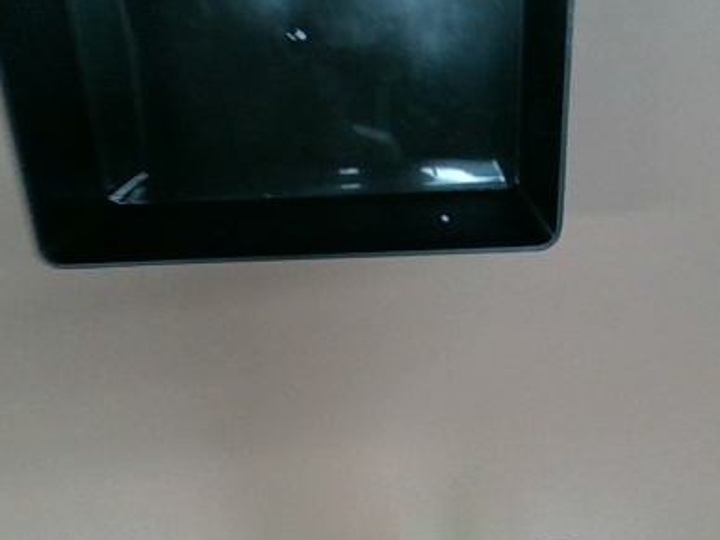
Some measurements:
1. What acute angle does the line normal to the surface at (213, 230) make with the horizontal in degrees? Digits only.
4
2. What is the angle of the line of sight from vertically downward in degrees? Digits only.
23
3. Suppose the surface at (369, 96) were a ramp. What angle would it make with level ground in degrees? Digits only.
0
